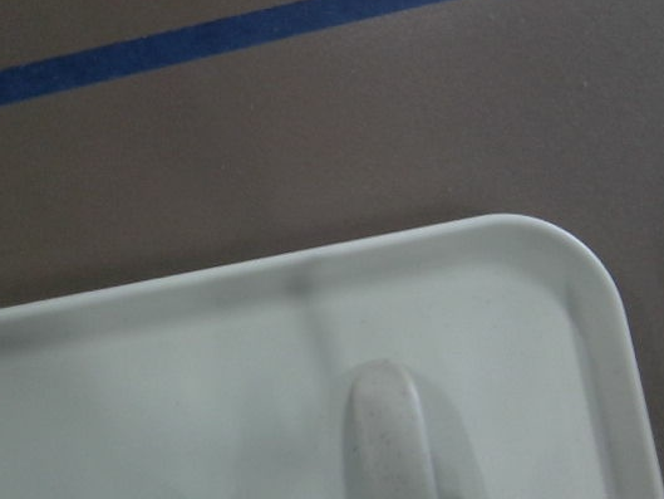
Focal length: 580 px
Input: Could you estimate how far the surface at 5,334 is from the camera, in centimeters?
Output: Close to 15.2 centimeters.
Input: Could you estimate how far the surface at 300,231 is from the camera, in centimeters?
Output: Close to 16.7 centimeters.
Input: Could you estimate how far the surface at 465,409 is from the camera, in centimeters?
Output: Close to 16.5 centimeters.
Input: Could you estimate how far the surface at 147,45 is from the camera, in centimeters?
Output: Close to 16.7 centimeters.
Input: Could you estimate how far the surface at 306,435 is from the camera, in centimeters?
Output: Close to 16.0 centimeters.
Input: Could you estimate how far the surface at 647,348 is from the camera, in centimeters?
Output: Close to 17.4 centimeters.
